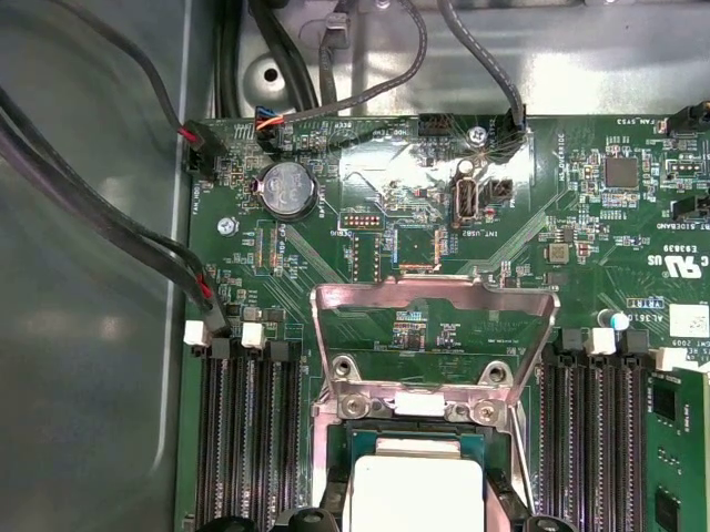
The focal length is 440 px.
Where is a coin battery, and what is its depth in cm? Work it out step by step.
Pixel: (290, 188)
Edge pixels: (269, 167), (307, 214)
Size in pixels = sqrt((307 - 269)^2 + (214 - 167)^2) = 60 px
True size ≈ 2.3 cm
Distance = focal length * true size / size in pixels = 440 * 2.3 / 60 = 16.9 cm
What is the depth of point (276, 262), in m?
0.169
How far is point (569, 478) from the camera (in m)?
0.151
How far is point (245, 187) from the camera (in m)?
0.173
